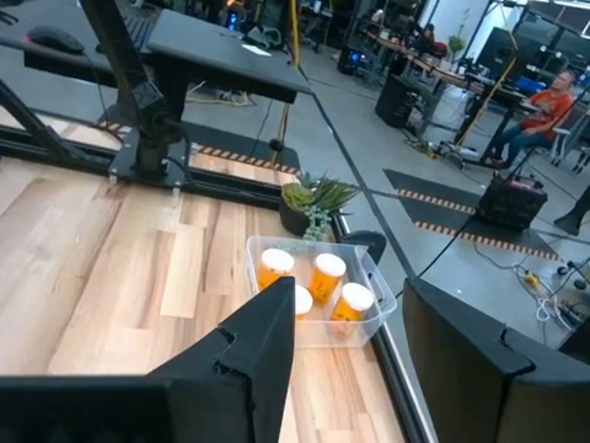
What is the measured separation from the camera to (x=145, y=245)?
0.602 metres

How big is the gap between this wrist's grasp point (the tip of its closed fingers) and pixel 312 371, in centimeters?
43.0

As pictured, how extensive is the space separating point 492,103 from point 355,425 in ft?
18.091

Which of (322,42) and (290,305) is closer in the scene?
(290,305)

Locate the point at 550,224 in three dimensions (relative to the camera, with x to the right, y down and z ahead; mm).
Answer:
(2666, 34, 3990)

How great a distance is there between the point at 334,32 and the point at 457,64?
2.238 meters

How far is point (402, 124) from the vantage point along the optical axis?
202.87 inches

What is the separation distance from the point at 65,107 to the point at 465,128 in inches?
164.08

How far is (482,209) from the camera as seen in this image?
3.422 m

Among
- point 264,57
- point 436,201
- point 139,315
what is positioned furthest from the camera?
point 436,201

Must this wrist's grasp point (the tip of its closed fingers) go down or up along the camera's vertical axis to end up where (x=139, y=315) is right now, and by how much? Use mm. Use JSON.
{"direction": "down", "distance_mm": 96}

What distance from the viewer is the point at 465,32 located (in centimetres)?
500.1

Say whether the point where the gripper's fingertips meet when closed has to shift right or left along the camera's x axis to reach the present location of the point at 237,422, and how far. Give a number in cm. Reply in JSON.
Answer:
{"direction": "left", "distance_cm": 2.4}

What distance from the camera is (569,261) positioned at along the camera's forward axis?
122.53 inches

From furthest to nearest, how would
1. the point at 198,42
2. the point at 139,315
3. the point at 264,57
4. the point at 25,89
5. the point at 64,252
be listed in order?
1. the point at 25,89
2. the point at 264,57
3. the point at 198,42
4. the point at 64,252
5. the point at 139,315

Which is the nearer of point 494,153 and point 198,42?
point 198,42

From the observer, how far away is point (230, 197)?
0.777m

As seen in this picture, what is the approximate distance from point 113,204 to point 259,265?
0.899 feet

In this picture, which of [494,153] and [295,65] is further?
[494,153]

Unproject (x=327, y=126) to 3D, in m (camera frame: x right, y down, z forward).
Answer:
(0.366, -1.043, 4.370)

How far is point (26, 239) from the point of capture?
21.39 inches

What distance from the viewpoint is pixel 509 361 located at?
60 millimetres

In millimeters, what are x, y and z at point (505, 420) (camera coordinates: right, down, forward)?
(32, 30, 58)

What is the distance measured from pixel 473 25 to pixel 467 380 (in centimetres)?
594.0

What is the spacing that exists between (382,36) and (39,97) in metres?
4.348

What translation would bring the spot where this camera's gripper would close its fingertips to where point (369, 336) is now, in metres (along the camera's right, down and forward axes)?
(0.089, 0.143, 0.446)

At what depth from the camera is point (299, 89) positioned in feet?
3.774
